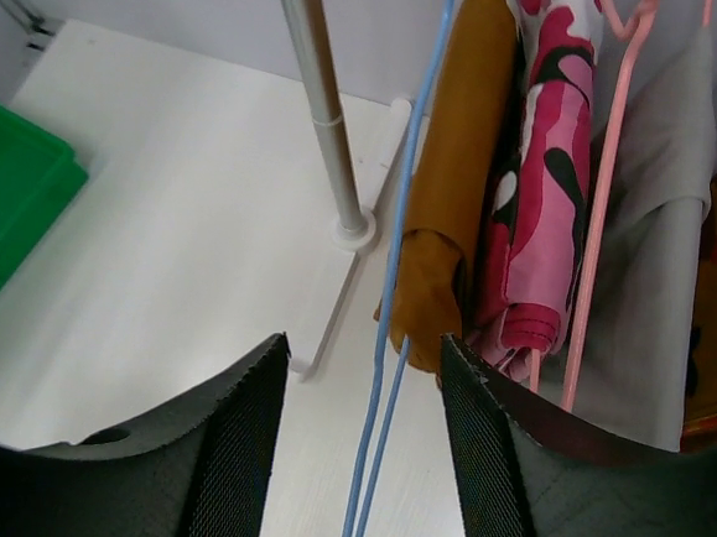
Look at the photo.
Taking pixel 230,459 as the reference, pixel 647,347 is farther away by 16.2 cm.
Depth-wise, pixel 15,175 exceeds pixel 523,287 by 42.1 cm.
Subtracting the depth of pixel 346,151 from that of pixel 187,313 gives 19.3 cm.
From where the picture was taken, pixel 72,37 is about 74.3 cm away.
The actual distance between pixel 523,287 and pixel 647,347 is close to 7.3 cm.
